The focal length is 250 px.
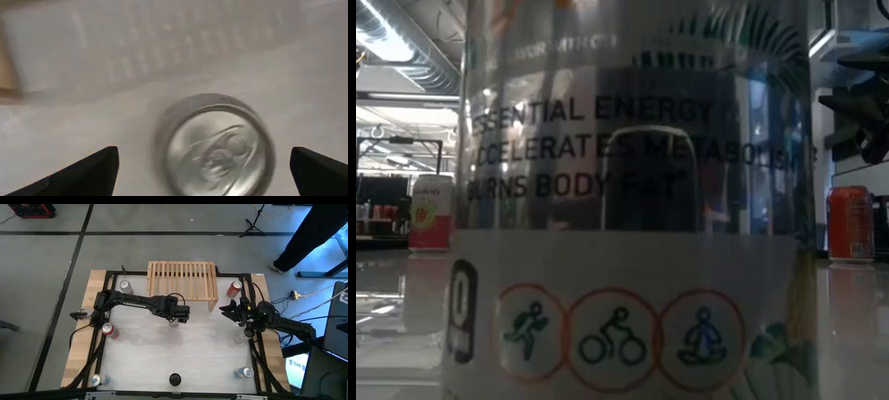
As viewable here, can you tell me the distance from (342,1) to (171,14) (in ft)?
0.560

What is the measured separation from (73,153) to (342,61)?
27.6 cm

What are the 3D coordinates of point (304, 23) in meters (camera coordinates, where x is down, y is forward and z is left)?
(-0.073, 0.240, -0.128)

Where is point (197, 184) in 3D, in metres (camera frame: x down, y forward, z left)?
(0.082, 0.227, -0.023)

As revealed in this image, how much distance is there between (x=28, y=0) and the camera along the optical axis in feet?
0.745

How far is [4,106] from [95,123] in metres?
0.083

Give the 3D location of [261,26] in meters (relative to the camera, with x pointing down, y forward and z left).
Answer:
(-0.069, 0.237, -0.084)

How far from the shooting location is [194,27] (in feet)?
0.766

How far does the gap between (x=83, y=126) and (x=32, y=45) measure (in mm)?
85

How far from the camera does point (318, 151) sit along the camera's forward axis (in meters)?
0.235

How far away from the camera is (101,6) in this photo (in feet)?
0.753

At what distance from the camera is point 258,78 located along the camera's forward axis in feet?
0.771

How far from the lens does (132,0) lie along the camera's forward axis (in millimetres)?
231

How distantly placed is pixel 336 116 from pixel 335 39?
77mm

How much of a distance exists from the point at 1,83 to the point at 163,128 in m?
0.149

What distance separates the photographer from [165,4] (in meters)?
0.233

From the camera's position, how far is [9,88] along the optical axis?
21.9 centimetres

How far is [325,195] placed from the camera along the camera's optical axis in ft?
0.260
